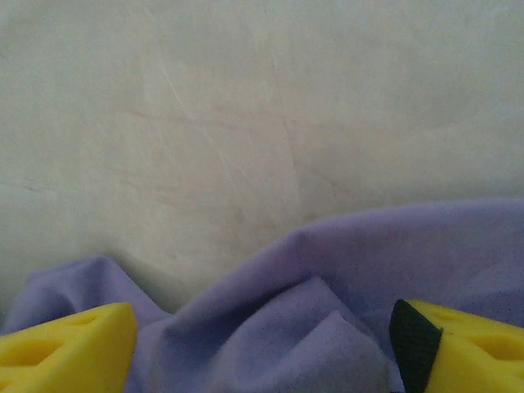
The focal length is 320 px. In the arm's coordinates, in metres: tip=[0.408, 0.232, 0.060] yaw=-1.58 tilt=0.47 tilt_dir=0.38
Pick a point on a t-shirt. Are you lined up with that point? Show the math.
T-shirt: pixel (327, 304)
Going straight down, the gripper lands at: (263, 318)
Offset right in the picture: about 0.019 m
Offset up in the picture: about 0.001 m
Picture right, in the arm's axes = (cos(yaw), sin(yaw)) = (cos(-1.58), sin(-1.58)) = (-0.009, -1.000)
Picture up, in the arm's axes = (-sin(yaw), cos(yaw)) = (1.000, -0.009)
Move = offset right * picture right + offset up * picture up = 0.019 * (-0.009, -1.000) + 0.001 * (1.000, -0.009) = (0.001, -0.019) m
Target = tip + move = (0.408, 0.232) + (0.001, -0.019) = (0.409, 0.213) m
Distance to move = sqrt(0.001^2 + (-0.019)^2) = 0.019 m
Lined up (within 0.02 m)? 0.019 < 0.02, so yes
